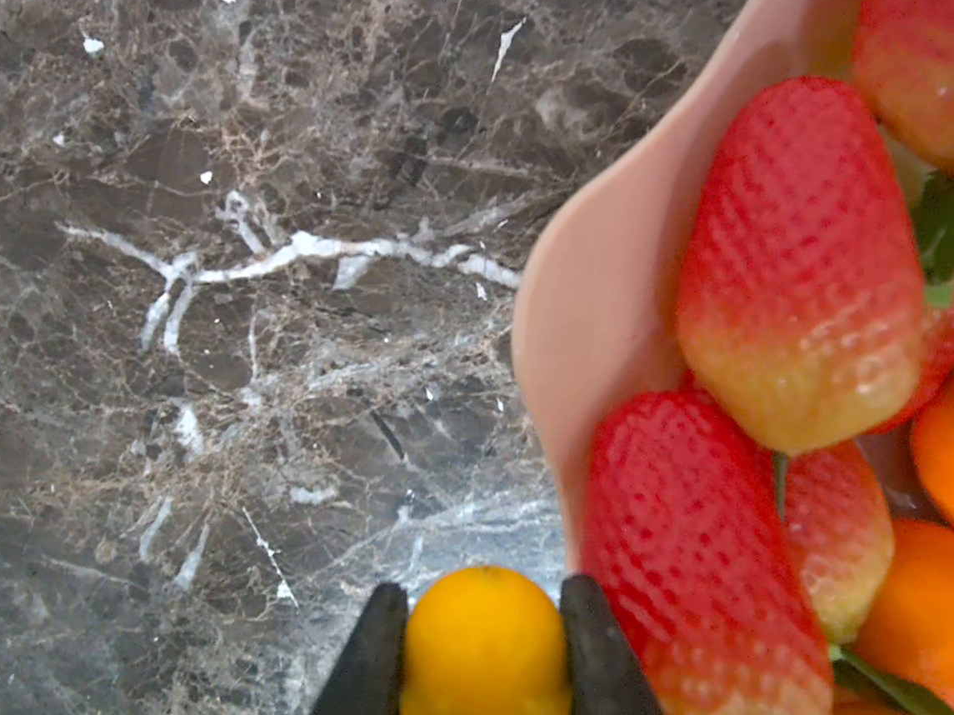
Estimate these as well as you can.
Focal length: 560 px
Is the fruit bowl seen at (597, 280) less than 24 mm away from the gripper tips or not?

No.

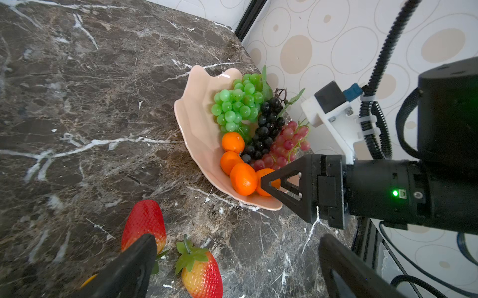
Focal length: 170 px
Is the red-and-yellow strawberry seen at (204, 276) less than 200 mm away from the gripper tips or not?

Yes.

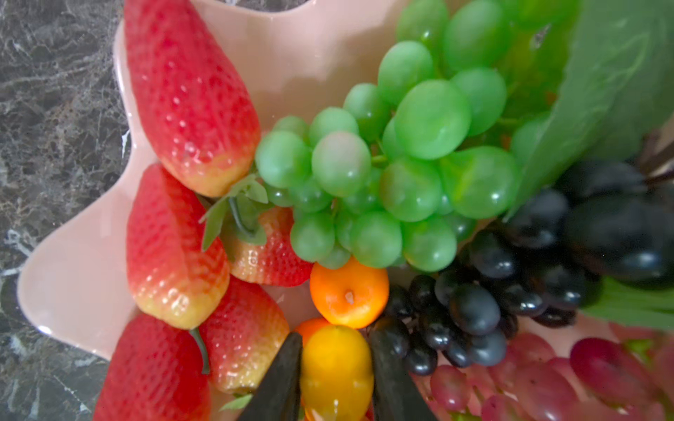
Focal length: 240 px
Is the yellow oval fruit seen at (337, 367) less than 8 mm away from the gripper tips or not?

No.

